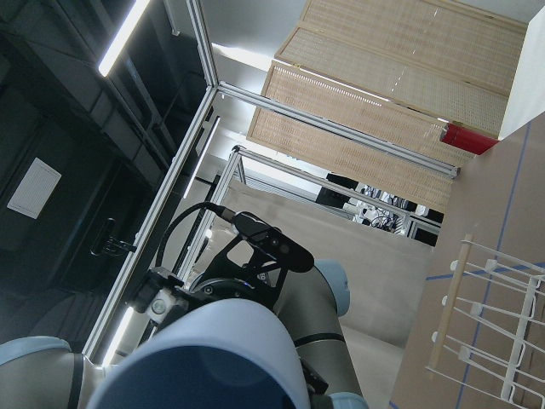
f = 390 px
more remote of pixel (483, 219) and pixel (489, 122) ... pixel (489, 122)
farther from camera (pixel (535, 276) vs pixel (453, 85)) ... pixel (453, 85)
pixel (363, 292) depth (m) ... 1.84
